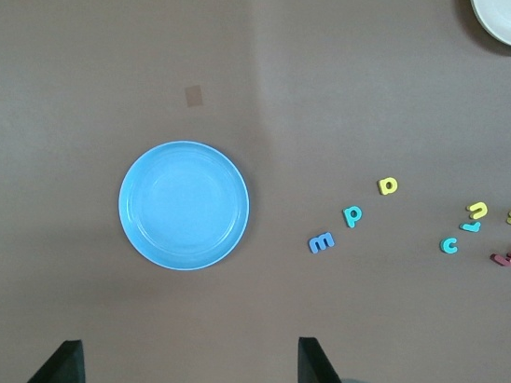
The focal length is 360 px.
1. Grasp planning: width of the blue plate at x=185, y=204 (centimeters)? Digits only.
19.7
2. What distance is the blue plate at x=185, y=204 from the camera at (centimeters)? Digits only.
56.3
